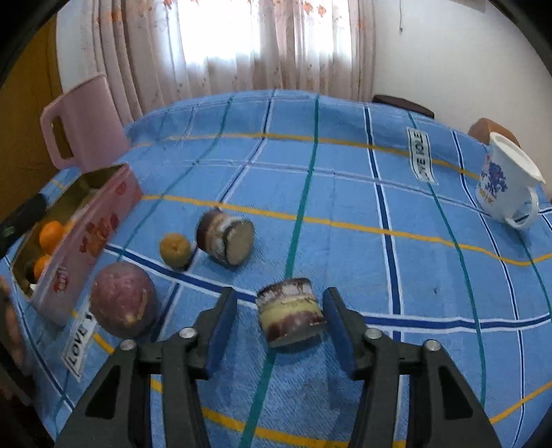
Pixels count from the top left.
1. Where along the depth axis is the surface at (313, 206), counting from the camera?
Around 7.4 inches.
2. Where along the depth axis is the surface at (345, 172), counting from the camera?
Around 8.8 inches.
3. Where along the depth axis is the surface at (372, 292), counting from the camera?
Around 5.0 inches.
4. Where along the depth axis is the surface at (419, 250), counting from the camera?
Around 5.7 inches.
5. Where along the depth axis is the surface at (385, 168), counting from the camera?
Around 9.0 inches.
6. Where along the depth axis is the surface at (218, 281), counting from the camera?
Around 5.6 inches.
